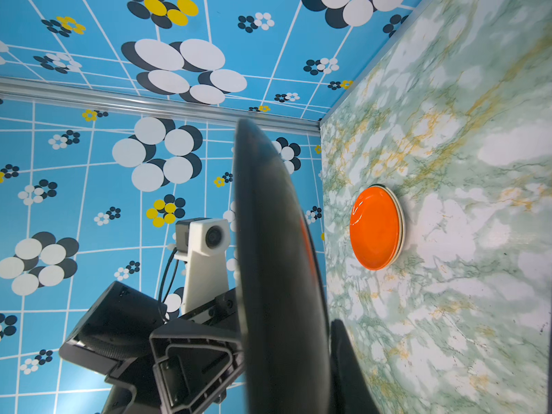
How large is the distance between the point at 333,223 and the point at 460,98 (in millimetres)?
393

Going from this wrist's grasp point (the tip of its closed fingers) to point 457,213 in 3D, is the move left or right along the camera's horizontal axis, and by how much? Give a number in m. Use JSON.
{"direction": "right", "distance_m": 0.225}

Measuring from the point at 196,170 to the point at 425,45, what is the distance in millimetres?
623

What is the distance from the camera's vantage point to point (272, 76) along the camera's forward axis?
57.1cm

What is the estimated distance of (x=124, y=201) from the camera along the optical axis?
27.11 inches

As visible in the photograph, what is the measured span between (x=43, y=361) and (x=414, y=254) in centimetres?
84.8

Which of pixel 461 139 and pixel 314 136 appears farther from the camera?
pixel 314 136

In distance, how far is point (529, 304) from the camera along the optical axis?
0.657 feet

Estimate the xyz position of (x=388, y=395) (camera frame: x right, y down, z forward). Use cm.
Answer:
(20.7, 32.2, 40.3)

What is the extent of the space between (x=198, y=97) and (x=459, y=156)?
0.65 meters

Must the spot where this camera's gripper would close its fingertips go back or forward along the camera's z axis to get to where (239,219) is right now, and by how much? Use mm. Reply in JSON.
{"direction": "back", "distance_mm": 34}

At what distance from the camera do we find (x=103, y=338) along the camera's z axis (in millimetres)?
240

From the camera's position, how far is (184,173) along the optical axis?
2.364 ft

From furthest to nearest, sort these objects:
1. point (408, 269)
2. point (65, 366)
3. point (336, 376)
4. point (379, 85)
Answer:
1. point (65, 366)
2. point (379, 85)
3. point (408, 269)
4. point (336, 376)

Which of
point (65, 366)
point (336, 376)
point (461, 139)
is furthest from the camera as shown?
point (65, 366)

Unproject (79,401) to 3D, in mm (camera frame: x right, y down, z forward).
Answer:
(-459, 430, 636)

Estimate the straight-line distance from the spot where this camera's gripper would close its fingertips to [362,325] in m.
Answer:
0.47

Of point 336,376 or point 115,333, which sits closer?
point 336,376

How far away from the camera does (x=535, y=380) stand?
19.6cm

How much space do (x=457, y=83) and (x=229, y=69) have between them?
47.4 cm

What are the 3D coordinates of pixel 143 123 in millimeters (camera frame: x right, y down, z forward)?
(-369, -222, 716)

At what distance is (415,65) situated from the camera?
345 millimetres

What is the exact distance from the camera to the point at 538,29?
0.19 metres

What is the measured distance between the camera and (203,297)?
24.3 centimetres

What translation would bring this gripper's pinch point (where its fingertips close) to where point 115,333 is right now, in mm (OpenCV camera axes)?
(-163, 62, 150)

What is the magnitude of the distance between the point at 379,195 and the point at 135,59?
58.7 cm

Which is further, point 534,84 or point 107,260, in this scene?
point 107,260
